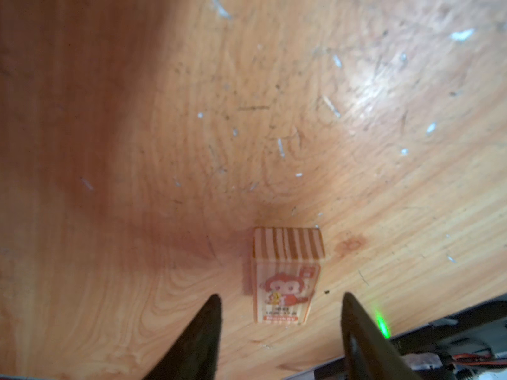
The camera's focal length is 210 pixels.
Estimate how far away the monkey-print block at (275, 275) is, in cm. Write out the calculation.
True size ≈ 2.7 cm
Edges: (252, 275), (318, 276)
Size in pixels = √((318 - 252)² + (276 - 275)²) = 66 px
Distance = focal length · true size / size in pixels = 210 · 2.7 / 66 = 8.6 cm
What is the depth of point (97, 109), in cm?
6.1
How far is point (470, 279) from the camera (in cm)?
12.1
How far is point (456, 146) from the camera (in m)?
0.069
